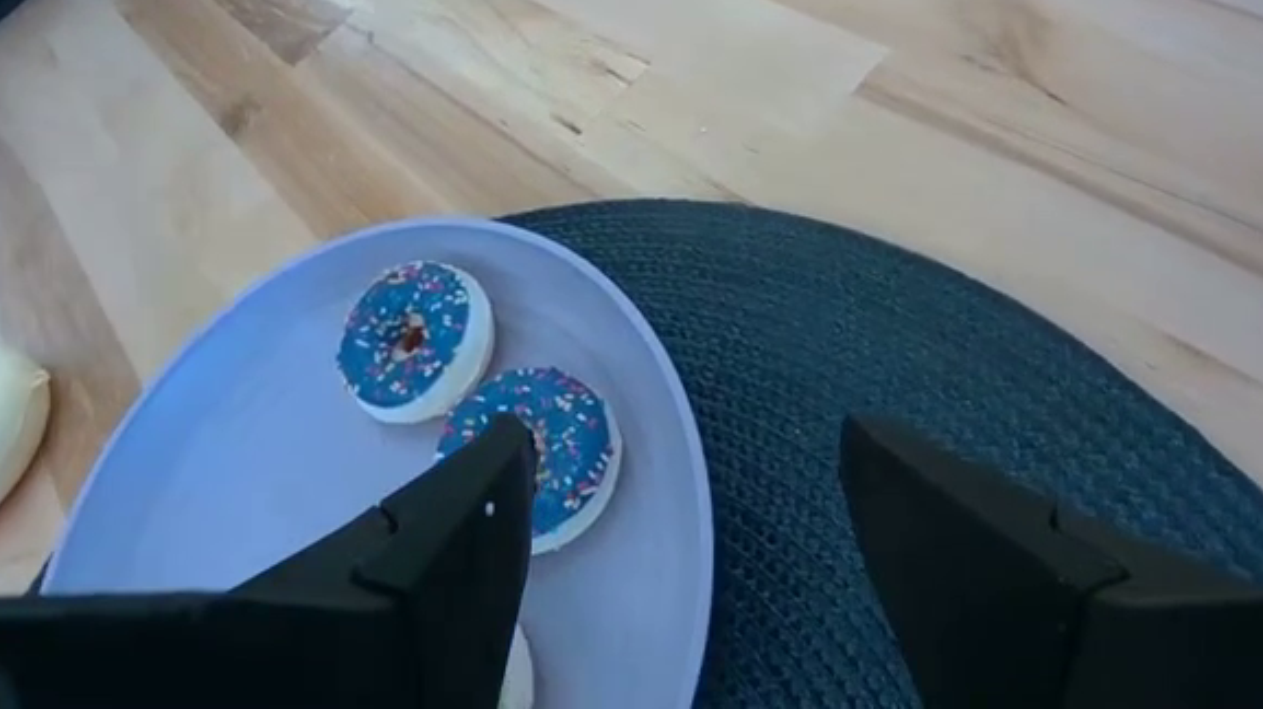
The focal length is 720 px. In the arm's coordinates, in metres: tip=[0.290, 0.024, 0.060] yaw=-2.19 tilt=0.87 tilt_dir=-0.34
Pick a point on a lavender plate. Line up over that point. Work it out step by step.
Lavender plate: pixel (248, 447)
Spot straight below the gripper: (759, 525)
Offset right in the image ≈ -0.158 m
Offset up in the image ≈ 0.032 m
Image right, in the arm's axes = (cos(yaw), sin(yaw)) = (cos(-2.19), sin(-2.19)) = (-0.580, -0.814)
Image up, in the arm's axes = (-sin(yaw), cos(yaw)) = (0.814, -0.580)
Move = offset right · image right + offset up · image up = -0.158 · (-0.580, -0.814) + 0.032 · (0.814, -0.580) = (0.118, 0.110) m
Target = tip + move = (0.290, 0.024) + (0.118, 0.110) = (0.408, 0.134) m
Distance to move = √(0.118² + 0.110²) = 0.161 m
Lined up before the move (within 0.02 m)? 0.161 ≥ 0.02, so no
